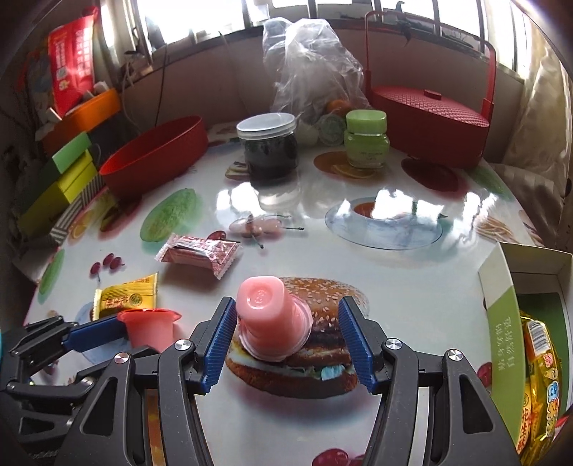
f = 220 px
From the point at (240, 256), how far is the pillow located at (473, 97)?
Pillow not found
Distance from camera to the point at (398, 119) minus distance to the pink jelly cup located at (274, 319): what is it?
138 mm
